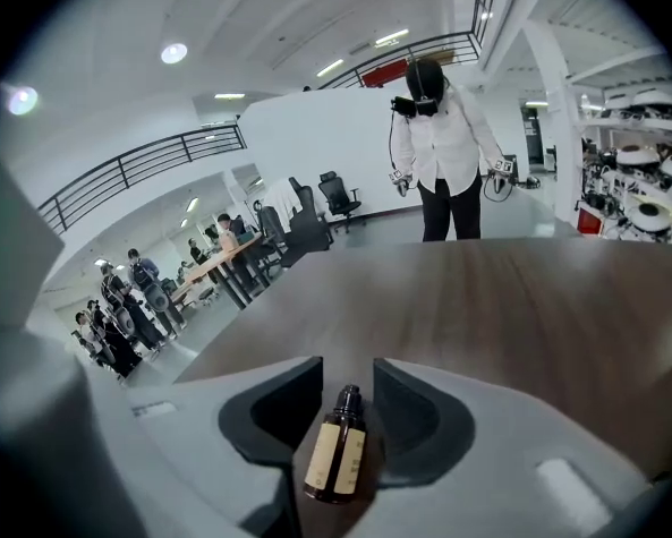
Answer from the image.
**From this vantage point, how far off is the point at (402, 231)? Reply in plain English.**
The point at (402, 231) sits 2.280 meters from the camera.

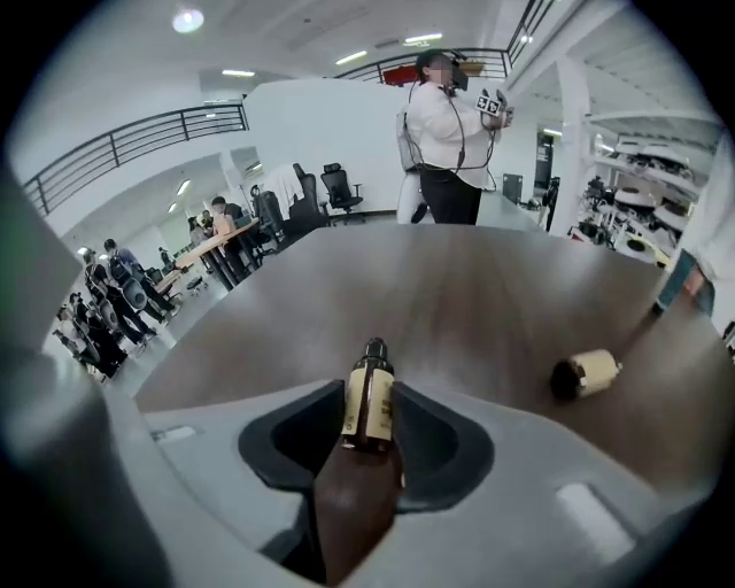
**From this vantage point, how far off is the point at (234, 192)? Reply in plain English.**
The point at (234, 192) sits 2.717 meters from the camera.

